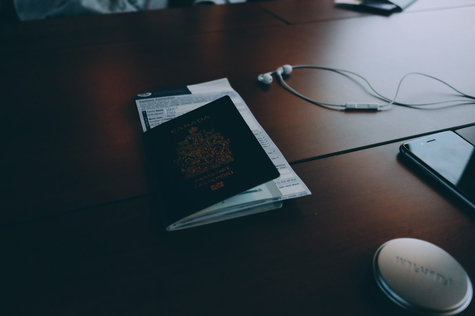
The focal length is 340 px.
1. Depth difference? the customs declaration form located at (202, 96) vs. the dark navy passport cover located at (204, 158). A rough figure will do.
about 9 cm
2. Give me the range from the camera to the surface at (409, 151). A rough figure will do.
about 29 cm
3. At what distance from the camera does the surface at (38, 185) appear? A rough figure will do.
about 26 cm
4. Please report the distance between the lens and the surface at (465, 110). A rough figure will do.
about 36 cm
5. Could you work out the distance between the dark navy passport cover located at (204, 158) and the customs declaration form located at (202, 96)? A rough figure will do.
about 11 cm
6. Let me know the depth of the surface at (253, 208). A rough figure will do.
about 25 cm
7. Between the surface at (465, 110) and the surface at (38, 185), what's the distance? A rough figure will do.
about 41 cm
